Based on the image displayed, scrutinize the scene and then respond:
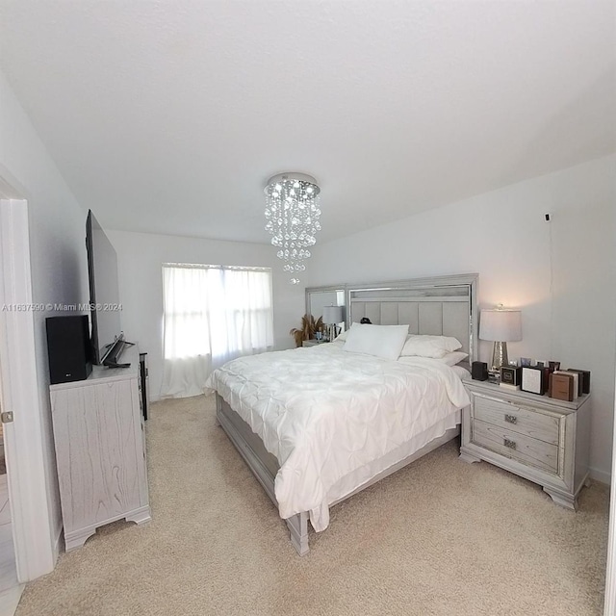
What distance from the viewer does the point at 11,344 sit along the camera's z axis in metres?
1.44

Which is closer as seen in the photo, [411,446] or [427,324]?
[411,446]

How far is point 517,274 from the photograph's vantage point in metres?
2.67

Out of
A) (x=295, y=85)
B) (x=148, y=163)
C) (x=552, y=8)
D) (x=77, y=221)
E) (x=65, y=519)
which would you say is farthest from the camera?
(x=77, y=221)

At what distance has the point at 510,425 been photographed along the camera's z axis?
2244 mm

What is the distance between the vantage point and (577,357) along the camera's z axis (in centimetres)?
233

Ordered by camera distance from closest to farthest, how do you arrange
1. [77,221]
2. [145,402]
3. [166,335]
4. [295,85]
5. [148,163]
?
[295,85]
[148,163]
[77,221]
[145,402]
[166,335]

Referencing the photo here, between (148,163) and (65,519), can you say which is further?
(148,163)

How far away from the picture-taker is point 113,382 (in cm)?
179

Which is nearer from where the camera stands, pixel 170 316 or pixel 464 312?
pixel 464 312

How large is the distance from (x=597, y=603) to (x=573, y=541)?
0.40 metres

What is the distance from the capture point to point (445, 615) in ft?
4.20

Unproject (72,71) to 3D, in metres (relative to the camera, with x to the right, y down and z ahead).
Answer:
(-1.06, -1.06, 1.25)

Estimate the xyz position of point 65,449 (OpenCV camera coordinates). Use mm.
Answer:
(-1439, 844, 1657)

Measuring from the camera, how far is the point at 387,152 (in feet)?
6.57

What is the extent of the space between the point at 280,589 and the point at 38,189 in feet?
8.64

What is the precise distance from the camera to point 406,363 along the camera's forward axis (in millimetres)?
2812

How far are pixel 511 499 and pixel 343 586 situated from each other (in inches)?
56.3

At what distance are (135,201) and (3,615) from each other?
118 inches

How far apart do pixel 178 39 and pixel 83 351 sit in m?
1.70

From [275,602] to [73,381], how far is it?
64.4 inches

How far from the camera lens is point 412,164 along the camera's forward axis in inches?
86.5

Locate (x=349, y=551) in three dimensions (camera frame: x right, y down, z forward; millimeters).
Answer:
(244, 1420, 1623)
